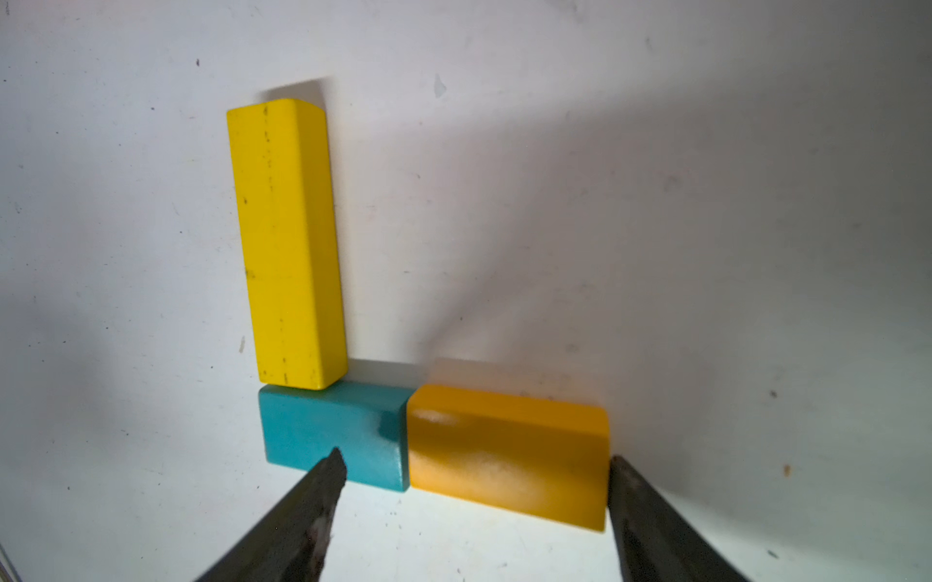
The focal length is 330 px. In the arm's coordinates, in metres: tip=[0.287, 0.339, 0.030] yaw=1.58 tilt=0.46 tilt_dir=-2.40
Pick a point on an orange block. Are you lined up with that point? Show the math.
Orange block: at (507, 444)
Where the gripper would land: (470, 464)
Error right in the picture ≈ 0.010 m
Error up in the picture ≈ 0.009 m
Picture right, in the arm's axes = (cos(yaw), sin(yaw)) = (cos(1.58), sin(1.58)) = (-0.009, 1.000)
Picture up, in the arm's axes = (-sin(yaw), cos(yaw)) = (-1.000, -0.009)
Move = error right * picture right + error up * picture up = 0.010 * (-0.009, 1.000) + 0.009 * (-1.000, -0.009) = (-0.009, 0.010) m
New position = tip + move = (0.287, 0.339) + (-0.009, 0.010) = (0.278, 0.349) m
Distance to move = sqrt((-0.009)^2 + 0.010^2) = 0.013 m
Lined up (within 0.02 m)? 0.013 < 0.02, so yes
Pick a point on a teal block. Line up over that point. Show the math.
Teal block: at (328, 429)
Where the gripper would land: (470, 464)
Error right in the picture ≈ -0.052 m
Error up in the picture ≈ 0.002 m
Picture right, in the arm's axes = (cos(yaw), sin(yaw)) = (cos(1.58), sin(1.58)) = (-0.009, 1.000)
Picture up, in the arm's axes = (-sin(yaw), cos(yaw)) = (-1.000, -0.009)
Move = error right * picture right + error up * picture up = -0.052 * (-0.009, 1.000) + 0.002 * (-1.000, -0.009) = (-0.002, -0.052) m
New position = tip + move = (0.287, 0.339) + (-0.002, -0.052) = (0.285, 0.287) m
Distance to move = sqrt((-0.002)^2 + (-0.052)^2) = 0.052 m
Lined up before the move (within 0.02 m)? 0.052 >= 0.02, so no
